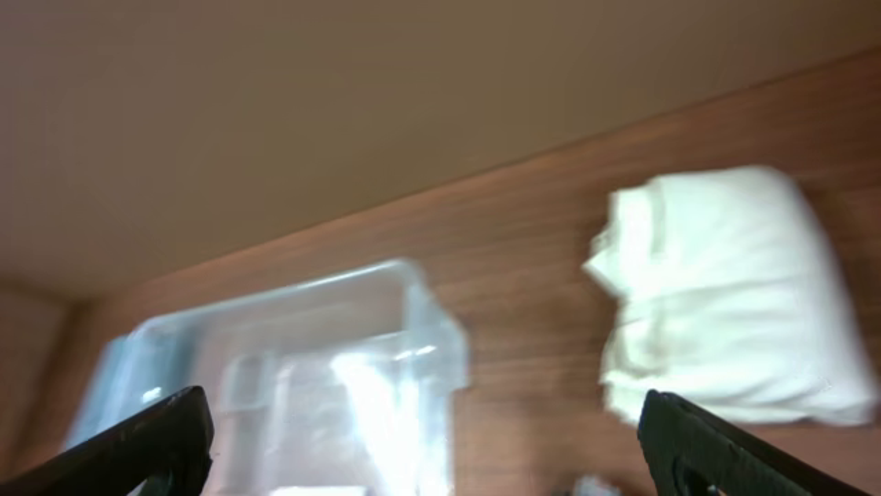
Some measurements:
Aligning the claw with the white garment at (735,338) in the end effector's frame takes 19.7 cm right and 10.6 cm down.
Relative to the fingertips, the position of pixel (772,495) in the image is lower.
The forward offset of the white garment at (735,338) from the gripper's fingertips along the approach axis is 17.1 cm.
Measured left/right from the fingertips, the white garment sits 19.7 cm right.
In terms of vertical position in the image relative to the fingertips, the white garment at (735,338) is further up.
